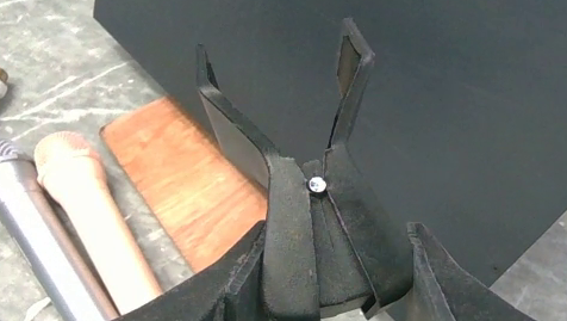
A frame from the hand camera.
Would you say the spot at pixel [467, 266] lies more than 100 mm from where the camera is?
Yes.

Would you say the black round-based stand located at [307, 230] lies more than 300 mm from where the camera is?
No.

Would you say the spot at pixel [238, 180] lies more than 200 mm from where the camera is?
Yes.

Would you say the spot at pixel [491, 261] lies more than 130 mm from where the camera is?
Yes.

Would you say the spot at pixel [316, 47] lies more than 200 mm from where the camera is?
Yes.

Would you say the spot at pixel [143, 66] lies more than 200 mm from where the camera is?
Yes.

